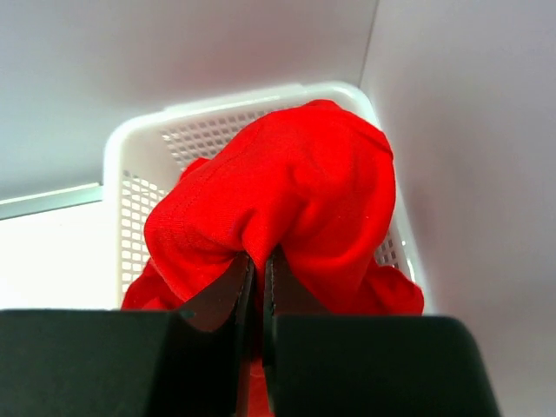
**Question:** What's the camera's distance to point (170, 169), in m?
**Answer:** About 0.382 meters from the camera.

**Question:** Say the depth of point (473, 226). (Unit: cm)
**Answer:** That's 20.1 centimeters.

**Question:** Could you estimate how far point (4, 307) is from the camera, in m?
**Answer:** Point (4, 307) sits about 0.407 meters away.

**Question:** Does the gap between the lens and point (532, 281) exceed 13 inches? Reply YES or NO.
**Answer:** NO.

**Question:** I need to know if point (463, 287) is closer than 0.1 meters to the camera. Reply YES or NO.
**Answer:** NO.

